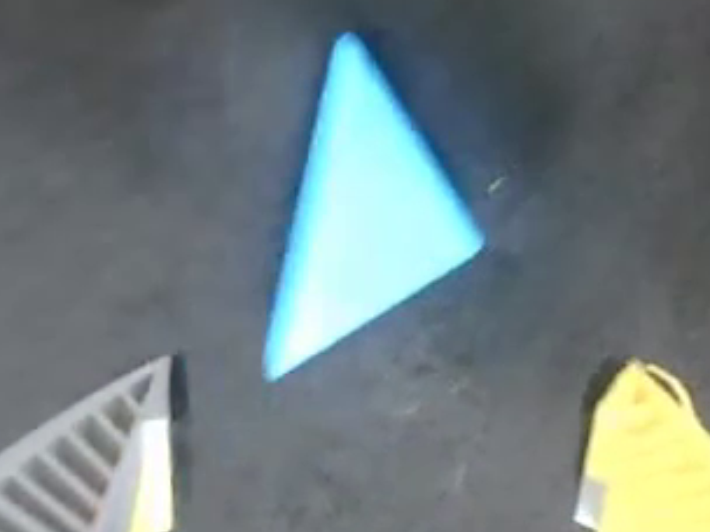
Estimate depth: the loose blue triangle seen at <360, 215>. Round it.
14 centimetres
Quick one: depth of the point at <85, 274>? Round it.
14 centimetres
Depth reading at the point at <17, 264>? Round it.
14 centimetres
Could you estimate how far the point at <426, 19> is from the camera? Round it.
13 centimetres
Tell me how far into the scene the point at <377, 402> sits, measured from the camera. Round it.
16 centimetres
